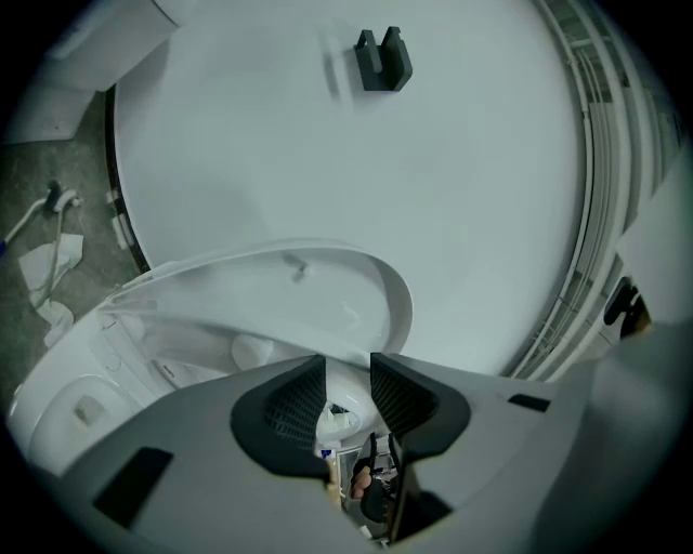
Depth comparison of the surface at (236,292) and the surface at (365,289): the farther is the surface at (365,289).
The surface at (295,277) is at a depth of 23.8cm.
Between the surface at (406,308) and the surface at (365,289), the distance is 8.9cm.
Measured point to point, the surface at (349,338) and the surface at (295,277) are 16.3cm apart.
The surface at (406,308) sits 29.2cm from the camera.
